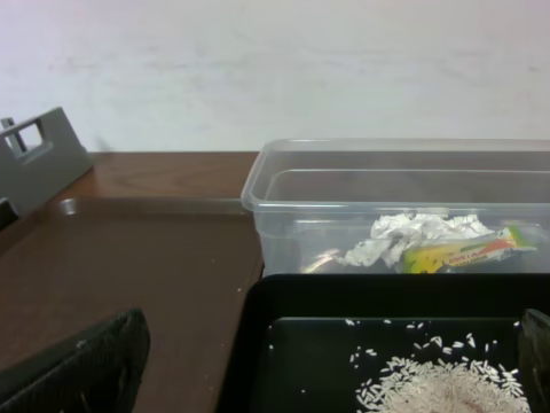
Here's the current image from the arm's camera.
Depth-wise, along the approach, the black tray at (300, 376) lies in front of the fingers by 11.8 centimeters.
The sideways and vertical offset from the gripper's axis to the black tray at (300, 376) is 1.9 centimeters to the left and 15.0 centimeters down.
